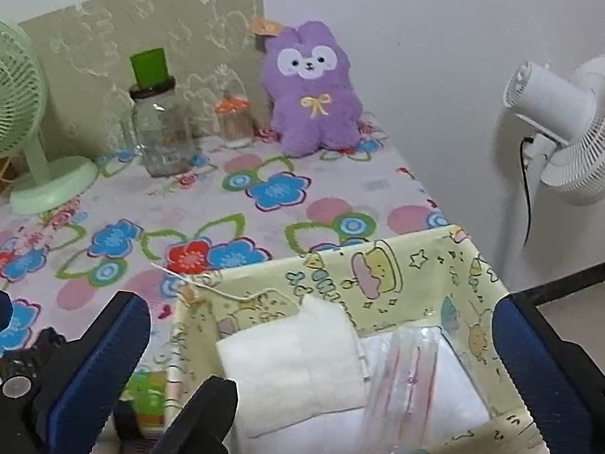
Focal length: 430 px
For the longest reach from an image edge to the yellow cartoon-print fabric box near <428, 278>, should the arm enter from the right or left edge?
left
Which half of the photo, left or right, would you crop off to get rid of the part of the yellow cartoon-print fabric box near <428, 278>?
right
